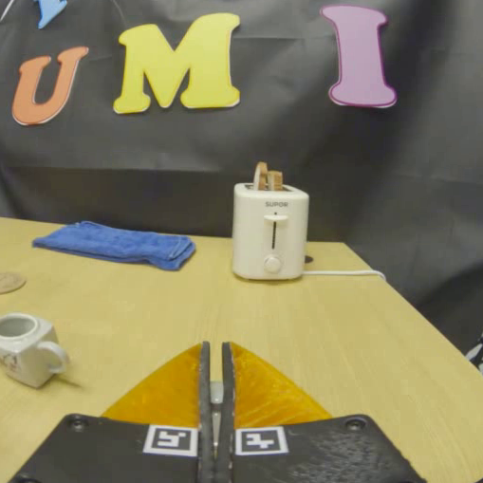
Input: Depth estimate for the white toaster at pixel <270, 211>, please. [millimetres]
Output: 486 mm
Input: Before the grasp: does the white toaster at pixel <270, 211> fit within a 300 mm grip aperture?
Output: Yep
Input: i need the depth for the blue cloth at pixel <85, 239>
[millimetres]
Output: 638 mm
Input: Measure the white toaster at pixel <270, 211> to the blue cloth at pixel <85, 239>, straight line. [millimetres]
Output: 424 mm
